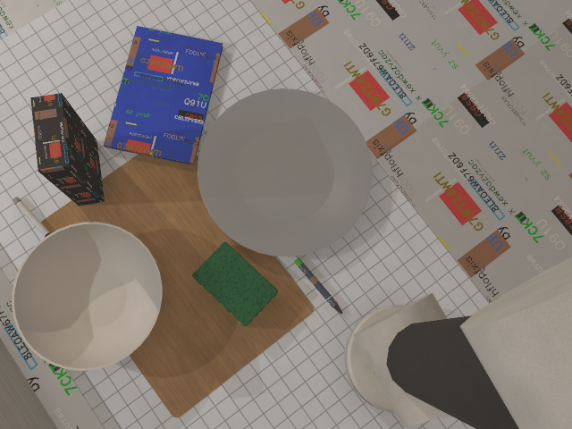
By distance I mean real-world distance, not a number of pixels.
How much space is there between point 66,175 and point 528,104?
137.0cm

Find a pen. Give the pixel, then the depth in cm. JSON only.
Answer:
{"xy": [31, 216], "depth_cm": 89.1}

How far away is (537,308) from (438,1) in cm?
175.5

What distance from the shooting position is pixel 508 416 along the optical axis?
11.99 inches

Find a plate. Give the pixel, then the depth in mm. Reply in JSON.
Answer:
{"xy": [284, 172], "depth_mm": 925}

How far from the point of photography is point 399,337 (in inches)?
26.73

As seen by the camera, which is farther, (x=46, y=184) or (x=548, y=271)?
(x=46, y=184)

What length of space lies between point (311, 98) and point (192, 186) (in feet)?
0.71

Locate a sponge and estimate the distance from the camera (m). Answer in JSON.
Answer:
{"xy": [235, 284], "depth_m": 0.861}

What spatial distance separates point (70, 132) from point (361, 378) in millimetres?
482

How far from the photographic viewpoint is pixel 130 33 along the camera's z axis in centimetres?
97.0

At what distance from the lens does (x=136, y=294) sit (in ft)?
2.87

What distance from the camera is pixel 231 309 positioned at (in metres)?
0.85

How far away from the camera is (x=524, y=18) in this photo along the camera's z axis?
5.917ft

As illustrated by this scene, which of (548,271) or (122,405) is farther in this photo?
(122,405)

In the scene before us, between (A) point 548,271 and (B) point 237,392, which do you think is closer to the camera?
(A) point 548,271

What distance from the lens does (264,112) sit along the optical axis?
0.94 meters

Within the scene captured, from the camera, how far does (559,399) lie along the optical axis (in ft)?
0.68

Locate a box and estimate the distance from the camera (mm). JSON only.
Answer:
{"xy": [66, 149], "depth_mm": 747}

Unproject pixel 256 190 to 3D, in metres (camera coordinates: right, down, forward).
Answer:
(-0.042, -0.034, 0.917)

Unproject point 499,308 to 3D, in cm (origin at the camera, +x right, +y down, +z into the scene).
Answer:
(8.3, 3.7, 24.8)
